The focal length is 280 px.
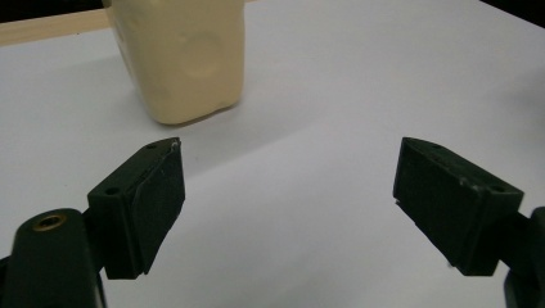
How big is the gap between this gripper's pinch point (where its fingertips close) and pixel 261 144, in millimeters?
121

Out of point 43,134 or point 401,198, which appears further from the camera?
point 43,134

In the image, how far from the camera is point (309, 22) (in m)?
0.37

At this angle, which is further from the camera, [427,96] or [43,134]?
[427,96]

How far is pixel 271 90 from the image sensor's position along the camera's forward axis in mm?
274

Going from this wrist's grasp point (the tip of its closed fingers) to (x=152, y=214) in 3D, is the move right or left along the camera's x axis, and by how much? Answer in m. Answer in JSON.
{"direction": "left", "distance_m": 0.038}

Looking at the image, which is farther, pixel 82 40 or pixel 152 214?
pixel 82 40

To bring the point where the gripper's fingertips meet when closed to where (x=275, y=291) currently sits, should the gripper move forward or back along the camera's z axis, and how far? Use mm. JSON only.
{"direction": "forward", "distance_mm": 51}

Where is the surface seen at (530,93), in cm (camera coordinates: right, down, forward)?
(28.8, -6.8, 30.9)

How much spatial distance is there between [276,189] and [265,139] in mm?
49

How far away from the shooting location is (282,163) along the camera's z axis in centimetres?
21.7

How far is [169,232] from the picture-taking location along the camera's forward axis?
0.572 feet

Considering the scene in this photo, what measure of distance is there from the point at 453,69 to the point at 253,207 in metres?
0.30

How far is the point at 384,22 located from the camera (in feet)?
1.28

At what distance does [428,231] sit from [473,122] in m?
0.24

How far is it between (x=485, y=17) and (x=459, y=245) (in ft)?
1.69

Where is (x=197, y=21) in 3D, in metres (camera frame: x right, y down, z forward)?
(-0.047, -0.083, 0.173)

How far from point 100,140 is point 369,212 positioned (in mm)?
210

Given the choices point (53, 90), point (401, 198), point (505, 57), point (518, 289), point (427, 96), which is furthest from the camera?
point (505, 57)

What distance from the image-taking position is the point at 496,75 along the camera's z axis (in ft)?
1.07

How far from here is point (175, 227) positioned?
6.97 inches

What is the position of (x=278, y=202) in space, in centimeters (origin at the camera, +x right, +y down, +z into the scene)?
(0.4, 3.4, 19.5)

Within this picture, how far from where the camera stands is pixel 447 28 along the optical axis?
39.4 cm

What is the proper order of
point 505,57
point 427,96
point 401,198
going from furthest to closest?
point 505,57
point 427,96
point 401,198

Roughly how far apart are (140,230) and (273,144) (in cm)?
16.4

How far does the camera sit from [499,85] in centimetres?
31.5

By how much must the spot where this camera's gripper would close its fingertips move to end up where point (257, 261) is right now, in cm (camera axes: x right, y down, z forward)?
(-1.3, 7.0, 6.1)
